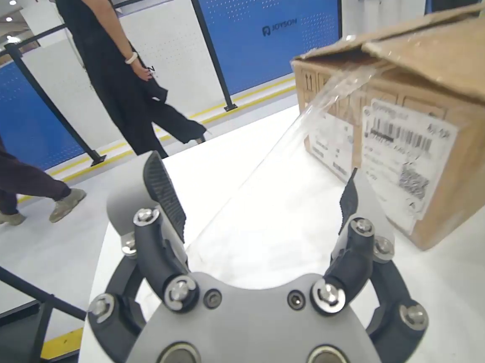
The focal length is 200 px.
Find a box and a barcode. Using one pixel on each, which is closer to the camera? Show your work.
Box: at (429, 127), depth ≈ 13.6 cm
Barcode: at (385, 129), depth ≈ 17.6 cm
Comparison: 13.6 < 17.6
Answer: box
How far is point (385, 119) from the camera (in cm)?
17.2
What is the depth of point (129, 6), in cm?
157.9
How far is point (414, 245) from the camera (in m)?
0.208
